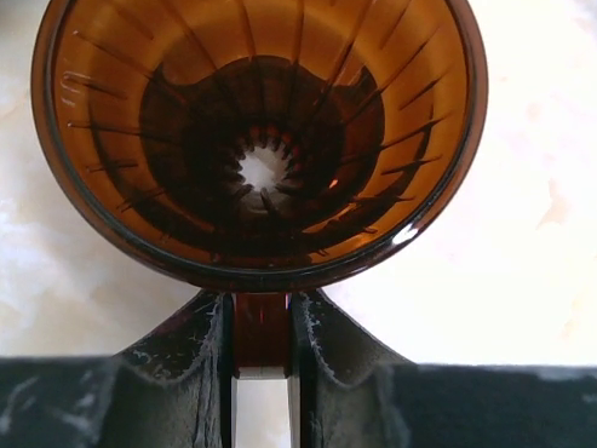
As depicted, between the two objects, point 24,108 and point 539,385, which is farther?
point 24,108

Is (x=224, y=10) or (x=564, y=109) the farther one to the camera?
(x=564, y=109)

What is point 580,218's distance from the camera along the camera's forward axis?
0.209 metres

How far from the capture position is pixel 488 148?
211 millimetres

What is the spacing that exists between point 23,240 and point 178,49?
0.097m

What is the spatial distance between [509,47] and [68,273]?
0.218 m

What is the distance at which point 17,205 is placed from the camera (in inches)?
7.15

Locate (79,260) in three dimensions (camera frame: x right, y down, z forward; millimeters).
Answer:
(-85, 14, 180)

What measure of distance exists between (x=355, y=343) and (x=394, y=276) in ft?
0.370

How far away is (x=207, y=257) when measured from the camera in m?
0.104

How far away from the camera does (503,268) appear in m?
0.200

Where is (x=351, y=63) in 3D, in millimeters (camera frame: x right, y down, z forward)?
(17, -53, 154)

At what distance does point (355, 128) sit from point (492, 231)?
8.3 centimetres

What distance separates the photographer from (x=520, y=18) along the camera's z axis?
0.745 feet

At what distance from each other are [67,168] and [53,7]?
0.042 meters

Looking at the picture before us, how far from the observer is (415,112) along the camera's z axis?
0.439ft

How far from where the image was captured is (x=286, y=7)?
148 mm

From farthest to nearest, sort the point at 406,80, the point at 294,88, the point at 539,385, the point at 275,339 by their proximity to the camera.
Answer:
the point at 294,88
the point at 406,80
the point at 275,339
the point at 539,385

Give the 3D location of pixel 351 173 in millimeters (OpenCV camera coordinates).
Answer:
(18, -17, 161)

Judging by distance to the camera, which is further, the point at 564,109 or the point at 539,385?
the point at 564,109

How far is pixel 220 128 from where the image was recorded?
0.176 m

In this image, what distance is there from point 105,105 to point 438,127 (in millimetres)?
91

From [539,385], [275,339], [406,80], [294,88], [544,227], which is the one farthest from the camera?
[544,227]
